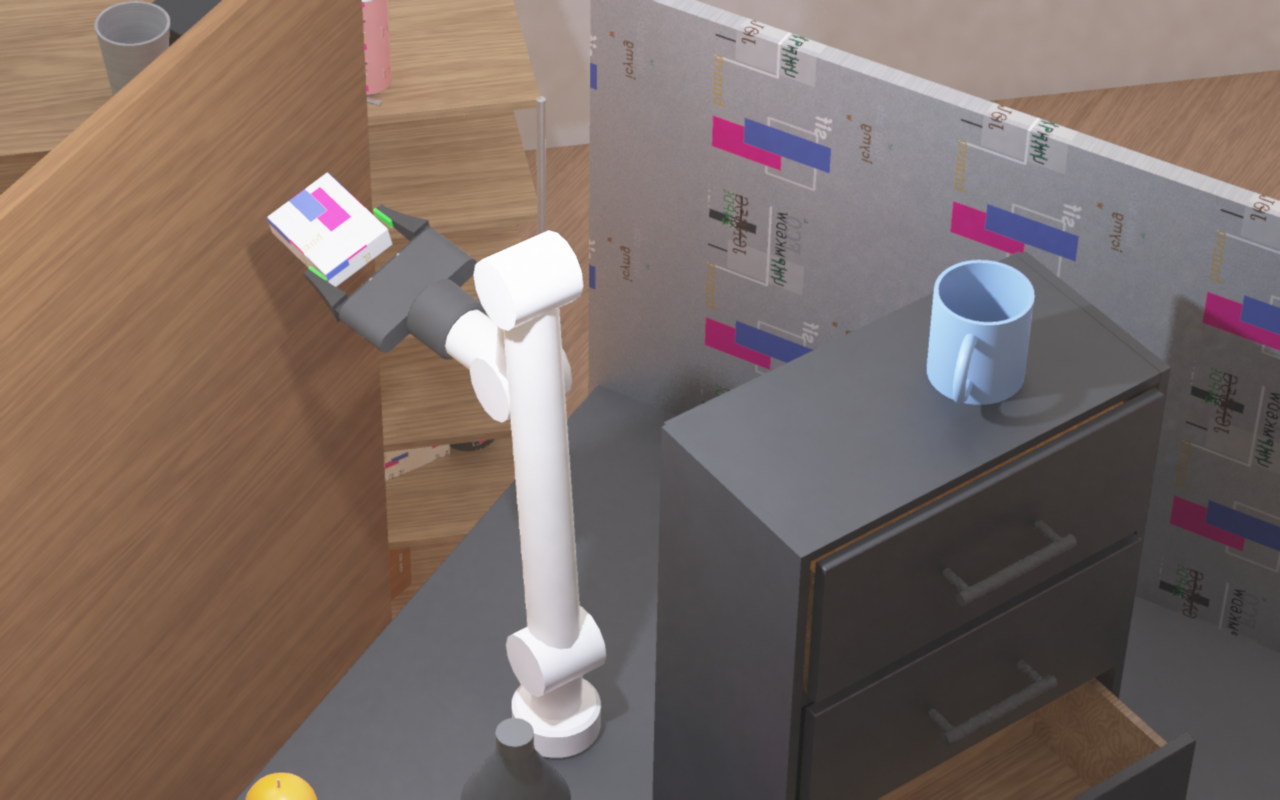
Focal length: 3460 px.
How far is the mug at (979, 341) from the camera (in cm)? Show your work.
Actual size ≈ 11.3 cm
Edge pixels: (973, 403), (987, 261)
Apparent size = √((987 - 973)² + (403 - 261)²) = 143 px
Depth = focal length · actual size / apparent size = 3460 · 11.3 / 143 = 273.4 cm
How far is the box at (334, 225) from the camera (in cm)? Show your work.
Actual size ≈ 7.5 cm
Edge pixels: (301, 260), (357, 202)
Apparent size = √((357 - 301)² + (260 - 202)²) = 81 px
Depth = focal length · actual size / apparent size = 3460 · 7.5 / 81 = 320.4 cm
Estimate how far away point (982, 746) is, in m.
3.073
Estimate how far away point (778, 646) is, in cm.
268.0
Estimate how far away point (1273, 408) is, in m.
3.036
